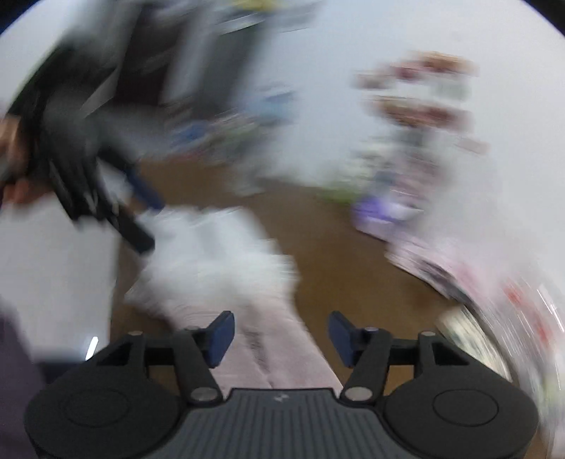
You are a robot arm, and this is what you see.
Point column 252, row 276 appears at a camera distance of 32.1 centimeters.
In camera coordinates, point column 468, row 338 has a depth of 36.0 centimeters.
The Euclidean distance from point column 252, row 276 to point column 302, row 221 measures 21.8 centimeters.
